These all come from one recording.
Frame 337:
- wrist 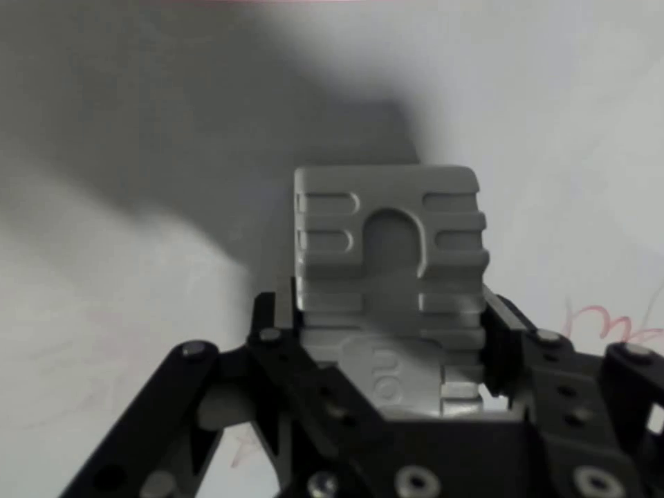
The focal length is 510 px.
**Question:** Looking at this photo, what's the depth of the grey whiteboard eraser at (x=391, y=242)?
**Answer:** 0.150 metres

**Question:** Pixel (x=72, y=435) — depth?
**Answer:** 0.198 metres

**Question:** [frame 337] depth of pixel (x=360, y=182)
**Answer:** 0.151 metres

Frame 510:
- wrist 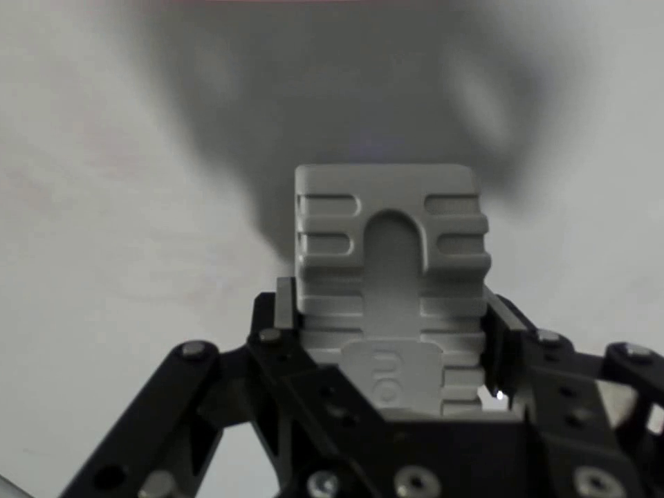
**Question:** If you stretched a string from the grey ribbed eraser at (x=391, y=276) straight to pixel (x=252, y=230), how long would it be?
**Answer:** 0.065 metres

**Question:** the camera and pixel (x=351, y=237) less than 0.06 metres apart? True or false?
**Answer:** false

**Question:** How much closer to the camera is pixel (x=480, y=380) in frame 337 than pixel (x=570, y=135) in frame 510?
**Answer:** 0.030 metres

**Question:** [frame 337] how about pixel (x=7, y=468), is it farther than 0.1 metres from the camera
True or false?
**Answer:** true

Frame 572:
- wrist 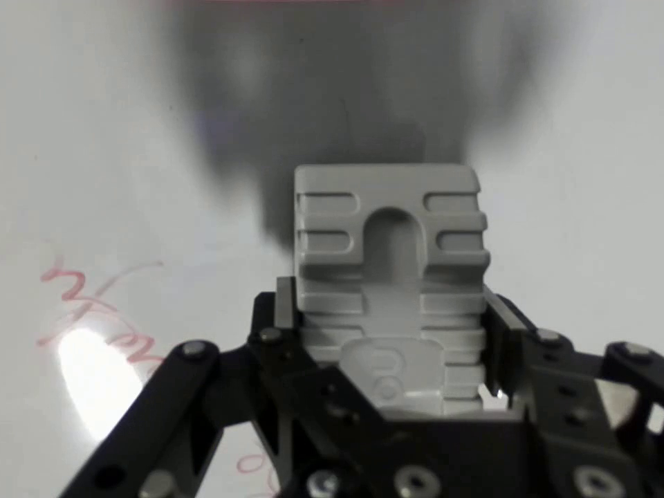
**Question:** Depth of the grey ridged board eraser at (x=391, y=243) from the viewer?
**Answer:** 0.150 metres

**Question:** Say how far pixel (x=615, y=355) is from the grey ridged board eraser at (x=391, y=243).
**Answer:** 0.062 metres

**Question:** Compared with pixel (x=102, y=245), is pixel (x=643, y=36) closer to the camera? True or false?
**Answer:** false

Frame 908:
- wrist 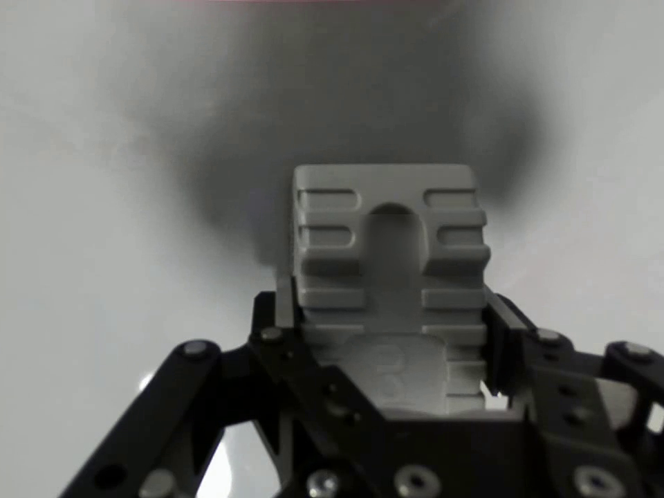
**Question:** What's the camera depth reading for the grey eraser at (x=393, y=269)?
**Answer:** 0.146 metres

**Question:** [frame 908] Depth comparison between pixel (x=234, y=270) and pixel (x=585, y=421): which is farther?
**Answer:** pixel (x=234, y=270)

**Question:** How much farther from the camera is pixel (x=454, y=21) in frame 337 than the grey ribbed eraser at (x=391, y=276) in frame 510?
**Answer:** 0.043 metres

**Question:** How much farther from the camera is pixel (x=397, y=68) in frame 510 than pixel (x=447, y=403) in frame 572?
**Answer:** 0.023 metres

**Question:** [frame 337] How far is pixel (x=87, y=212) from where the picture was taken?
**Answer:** 0.179 metres

